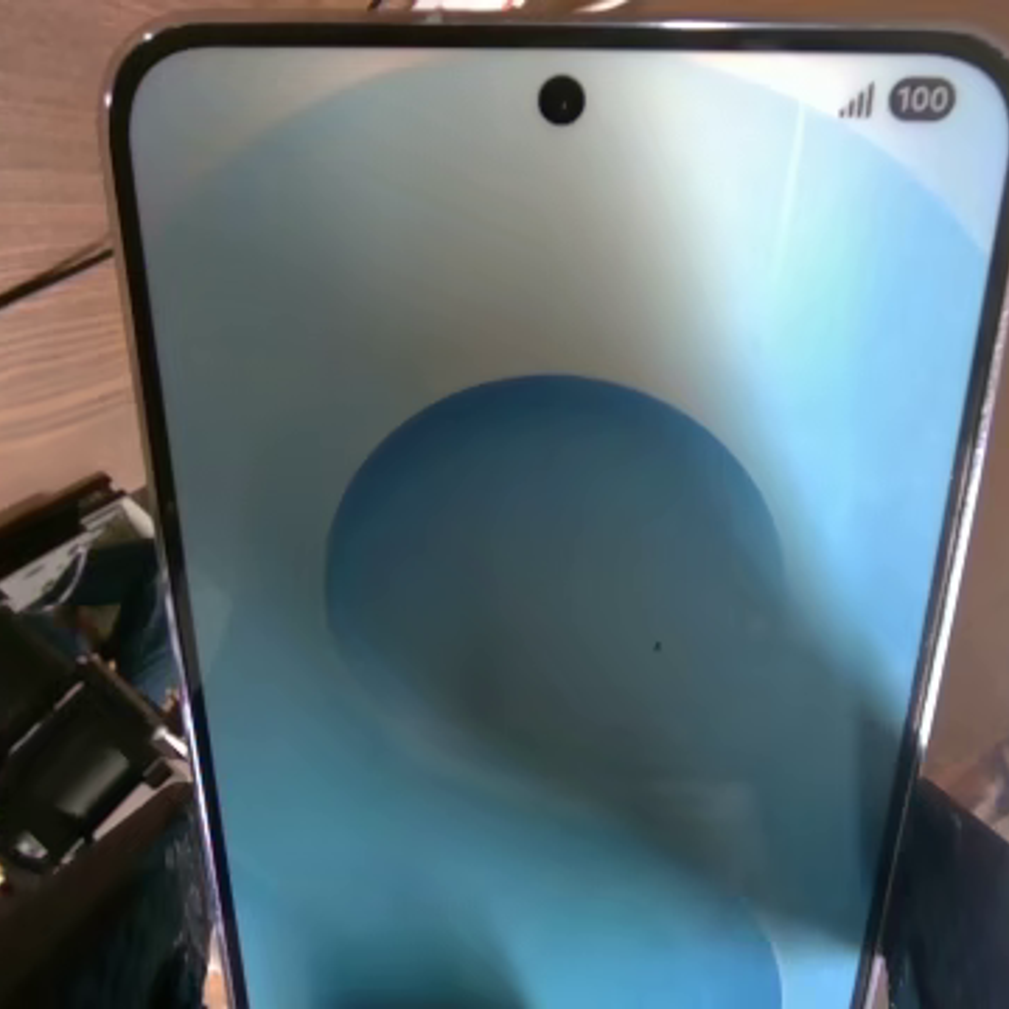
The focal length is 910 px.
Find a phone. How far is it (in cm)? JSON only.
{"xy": [567, 270], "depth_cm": 7.3}
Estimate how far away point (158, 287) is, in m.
0.075
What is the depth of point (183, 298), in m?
0.075
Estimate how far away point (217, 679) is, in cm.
8.8
